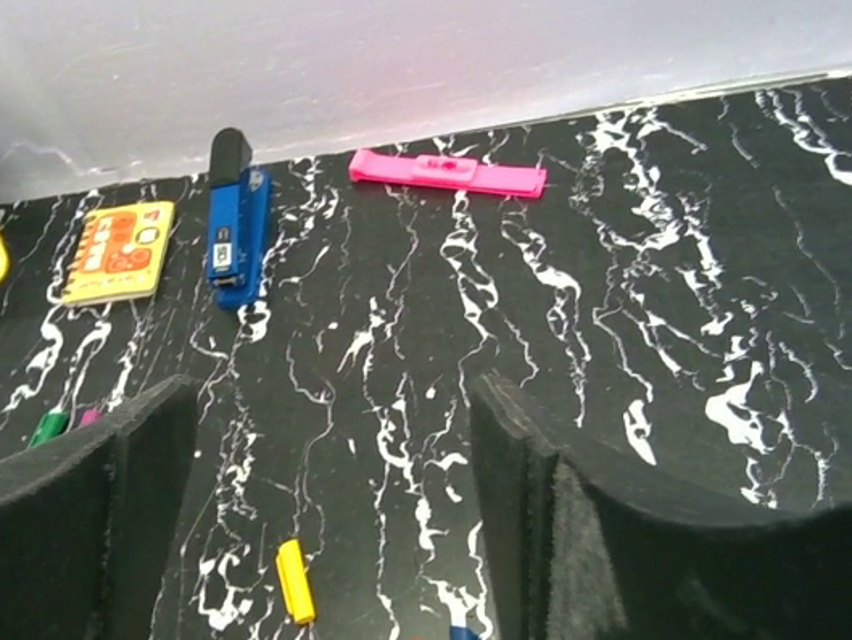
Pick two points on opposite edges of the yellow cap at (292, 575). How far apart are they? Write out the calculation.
Actual span ≈ 4.2 cm
Opposite edges: (285, 543), (304, 623)
Span in the image = √((304 - 285)² + (623 - 543)²) = 82 px
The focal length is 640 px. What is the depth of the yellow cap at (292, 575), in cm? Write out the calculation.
Depth = focal length × actual span / span in the image = 640 × 4.2 / 82 = 32.8 cm
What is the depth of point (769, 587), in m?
0.048
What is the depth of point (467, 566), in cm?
33.4
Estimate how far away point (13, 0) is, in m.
0.501
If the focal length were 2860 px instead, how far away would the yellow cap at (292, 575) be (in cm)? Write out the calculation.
Depth = focal length × actual span / span in the image = 2860 × 4.2 / 82 = 146.5 cm
